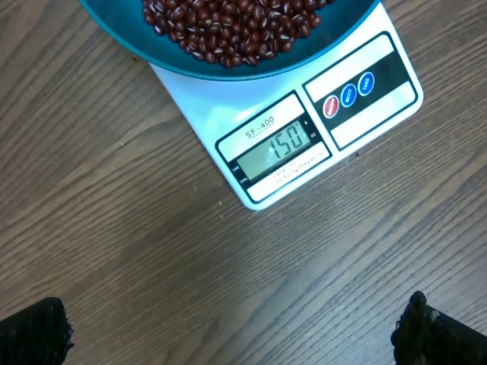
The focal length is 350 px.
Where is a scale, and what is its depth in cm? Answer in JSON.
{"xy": [279, 125], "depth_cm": 24.8}
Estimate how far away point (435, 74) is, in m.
0.26
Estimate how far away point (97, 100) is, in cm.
26.4
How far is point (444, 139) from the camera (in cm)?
27.2
